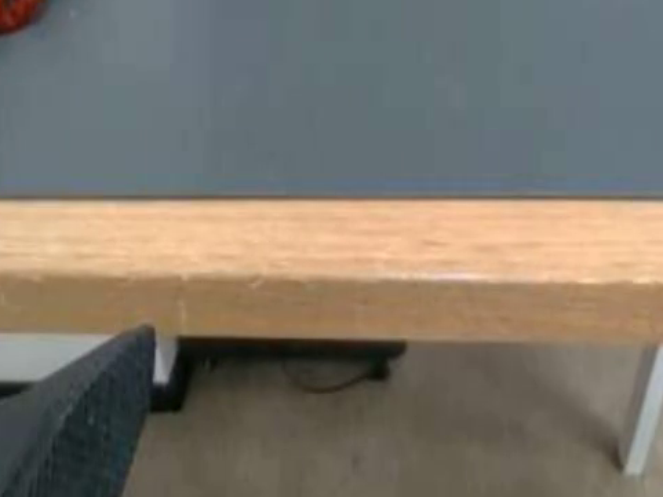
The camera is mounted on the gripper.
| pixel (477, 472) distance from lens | 1071 mm |
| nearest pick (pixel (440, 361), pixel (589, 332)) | Pixel (589, 332) |
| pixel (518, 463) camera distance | 1078 mm |
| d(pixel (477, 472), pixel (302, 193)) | 906 mm |
